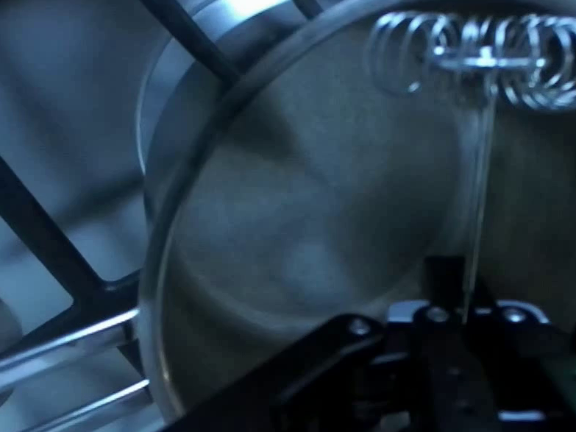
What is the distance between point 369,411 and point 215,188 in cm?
13.4

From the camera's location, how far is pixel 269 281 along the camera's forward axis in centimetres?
25.9

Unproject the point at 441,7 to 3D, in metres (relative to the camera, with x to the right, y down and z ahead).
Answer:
(0.037, -0.050, 0.129)

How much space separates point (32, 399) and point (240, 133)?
0.200 metres

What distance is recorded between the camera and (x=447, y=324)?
12.1cm

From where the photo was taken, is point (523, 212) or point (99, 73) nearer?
point (523, 212)

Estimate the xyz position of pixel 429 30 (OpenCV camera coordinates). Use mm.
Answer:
(33, -43, 125)

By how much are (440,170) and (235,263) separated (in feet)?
0.350

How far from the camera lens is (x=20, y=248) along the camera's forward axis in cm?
29.1

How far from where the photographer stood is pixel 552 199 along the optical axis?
211 mm

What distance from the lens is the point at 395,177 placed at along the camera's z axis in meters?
0.253

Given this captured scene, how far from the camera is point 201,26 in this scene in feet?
0.867

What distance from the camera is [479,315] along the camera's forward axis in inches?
5.15

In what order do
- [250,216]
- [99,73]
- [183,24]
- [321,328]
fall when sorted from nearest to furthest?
1. [321,328]
2. [183,24]
3. [250,216]
4. [99,73]

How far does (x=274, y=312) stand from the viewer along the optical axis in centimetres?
26.4

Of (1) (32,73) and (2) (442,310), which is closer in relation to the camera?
(2) (442,310)

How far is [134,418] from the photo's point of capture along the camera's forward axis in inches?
12.49

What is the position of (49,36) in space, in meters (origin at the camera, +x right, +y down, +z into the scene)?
(-0.109, -0.083, 0.267)

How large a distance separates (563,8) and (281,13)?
13.2 centimetres

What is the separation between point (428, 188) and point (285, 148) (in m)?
0.075

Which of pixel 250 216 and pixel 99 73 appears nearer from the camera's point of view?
pixel 250 216

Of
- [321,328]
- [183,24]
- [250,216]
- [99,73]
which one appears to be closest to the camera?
[321,328]

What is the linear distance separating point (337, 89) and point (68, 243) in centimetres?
12.7
